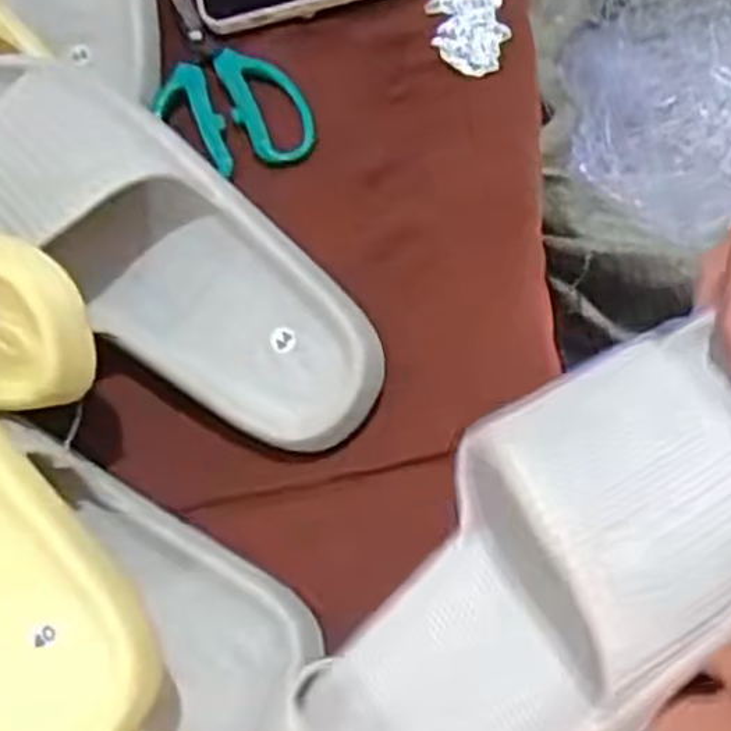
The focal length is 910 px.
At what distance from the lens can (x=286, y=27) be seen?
60.2cm

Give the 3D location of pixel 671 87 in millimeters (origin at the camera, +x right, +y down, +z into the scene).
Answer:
(320, -289, 918)

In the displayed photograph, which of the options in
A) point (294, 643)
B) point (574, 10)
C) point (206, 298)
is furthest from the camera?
point (574, 10)

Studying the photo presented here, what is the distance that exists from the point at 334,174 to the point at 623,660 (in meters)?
0.352

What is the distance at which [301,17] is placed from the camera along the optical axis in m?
0.601

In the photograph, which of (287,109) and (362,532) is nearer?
(362,532)

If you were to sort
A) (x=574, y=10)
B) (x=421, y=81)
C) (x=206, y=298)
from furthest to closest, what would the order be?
1. (x=574, y=10)
2. (x=421, y=81)
3. (x=206, y=298)

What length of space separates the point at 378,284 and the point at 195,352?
0.112m

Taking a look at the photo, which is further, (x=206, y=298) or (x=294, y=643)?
(x=206, y=298)

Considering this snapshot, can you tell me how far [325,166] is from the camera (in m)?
0.568

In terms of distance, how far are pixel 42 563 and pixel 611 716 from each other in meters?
0.247

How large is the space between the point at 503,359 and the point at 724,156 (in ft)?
1.557

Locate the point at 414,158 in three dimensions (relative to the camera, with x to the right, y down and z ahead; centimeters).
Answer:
(3.4, -12.4, 56.4)

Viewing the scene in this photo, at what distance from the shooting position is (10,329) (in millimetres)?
471

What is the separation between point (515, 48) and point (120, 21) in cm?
23.9

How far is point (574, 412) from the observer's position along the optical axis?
34.9 cm

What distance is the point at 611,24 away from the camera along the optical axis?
96.3 centimetres

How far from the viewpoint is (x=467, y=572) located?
36.8cm

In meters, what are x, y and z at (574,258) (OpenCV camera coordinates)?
(0.188, -0.094, 0.796)

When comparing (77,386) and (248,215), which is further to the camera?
(248,215)

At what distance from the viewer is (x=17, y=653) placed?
0.413 meters

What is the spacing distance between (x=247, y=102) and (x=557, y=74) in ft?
1.337

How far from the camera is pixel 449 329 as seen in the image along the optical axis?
1.799 ft
